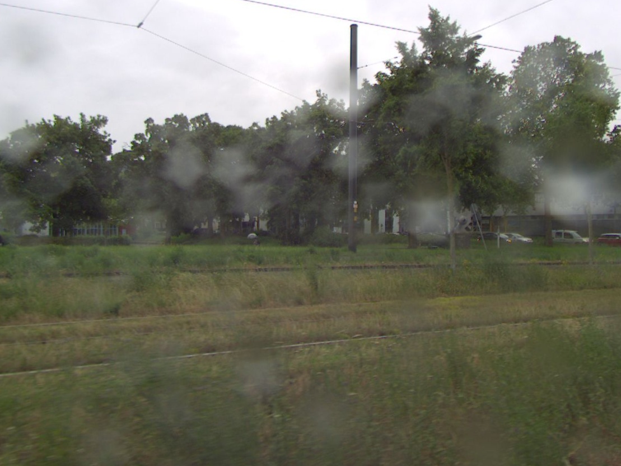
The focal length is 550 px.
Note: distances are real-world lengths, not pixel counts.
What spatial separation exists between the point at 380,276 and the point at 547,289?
4020 millimetres

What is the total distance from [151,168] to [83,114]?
629cm

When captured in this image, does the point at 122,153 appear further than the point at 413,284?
Yes

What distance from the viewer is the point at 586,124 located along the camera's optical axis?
61.8 feet

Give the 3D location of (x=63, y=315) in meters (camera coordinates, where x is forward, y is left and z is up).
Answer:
(9.09, 4.18, -1.34)

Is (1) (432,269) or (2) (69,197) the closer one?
(1) (432,269)

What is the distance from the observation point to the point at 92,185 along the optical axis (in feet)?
126

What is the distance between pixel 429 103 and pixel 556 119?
4547 mm

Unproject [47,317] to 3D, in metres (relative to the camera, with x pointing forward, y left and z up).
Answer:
(8.87, 4.35, -1.35)

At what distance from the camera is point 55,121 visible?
125ft

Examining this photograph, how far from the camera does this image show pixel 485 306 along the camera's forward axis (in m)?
10.3

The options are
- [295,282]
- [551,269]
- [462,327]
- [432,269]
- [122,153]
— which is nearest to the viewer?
[462,327]

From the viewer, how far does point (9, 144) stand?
3715 cm

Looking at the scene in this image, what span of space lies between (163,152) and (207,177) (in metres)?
3.46

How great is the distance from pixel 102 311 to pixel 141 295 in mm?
1003

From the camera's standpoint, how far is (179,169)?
37.4 meters

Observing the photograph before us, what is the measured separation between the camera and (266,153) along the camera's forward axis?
3906 centimetres

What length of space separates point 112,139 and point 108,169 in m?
2.64

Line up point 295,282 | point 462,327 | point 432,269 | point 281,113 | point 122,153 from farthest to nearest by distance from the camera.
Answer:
point 281,113
point 122,153
point 432,269
point 295,282
point 462,327

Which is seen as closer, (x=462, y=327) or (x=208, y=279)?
(x=462, y=327)

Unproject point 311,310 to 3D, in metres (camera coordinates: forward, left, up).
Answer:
(9.82, 0.00, -1.31)

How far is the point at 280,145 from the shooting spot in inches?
1508

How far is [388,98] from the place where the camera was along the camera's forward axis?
625 inches
